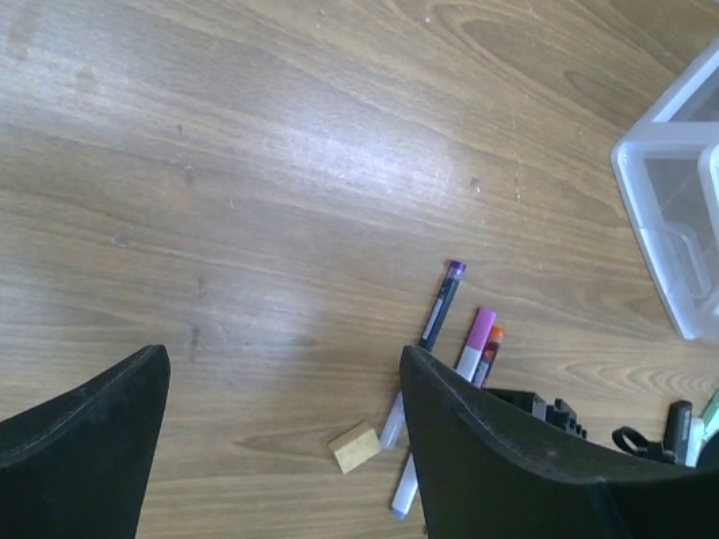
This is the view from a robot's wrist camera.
Putting the pink cap at (486, 316) into the spot the tan eraser at (358, 444) currently occupies means moving it which way in the image, left or right? Left.
To stack the pink cap at (486, 316) on top of the tan eraser at (358, 444), which way across the picture must the pink cap at (486, 316) be moved, right or left? Left.
Suppose the gripper grabbed at its current spot and missed the marker at (456, 268); from the camera's view, was the marker at (456, 268) to the right or left of the miss? Right.
If y coordinates were measured upward from the bottom edge of the photo, which of the marker at (456, 268) or the tan eraser at (358, 444) would have the larger y? The marker.
